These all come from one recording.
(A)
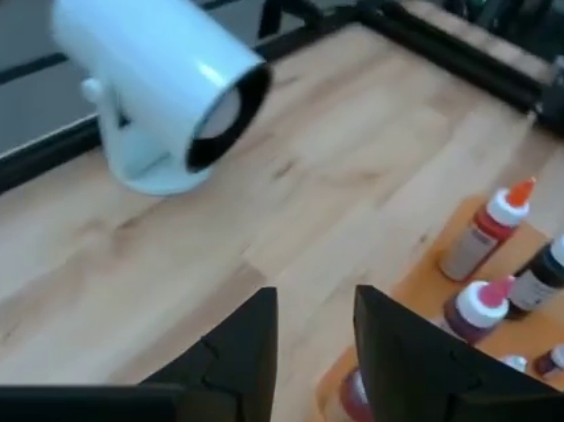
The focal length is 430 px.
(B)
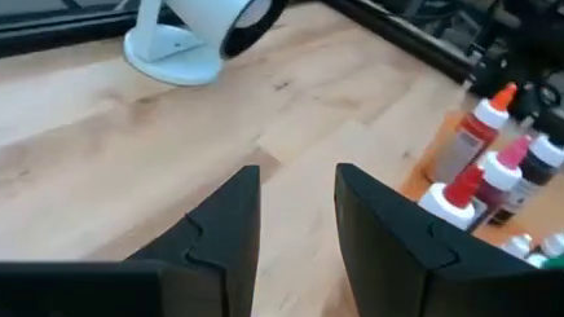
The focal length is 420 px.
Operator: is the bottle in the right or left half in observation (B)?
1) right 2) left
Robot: 1
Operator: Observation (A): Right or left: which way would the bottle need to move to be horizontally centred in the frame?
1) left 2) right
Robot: 1
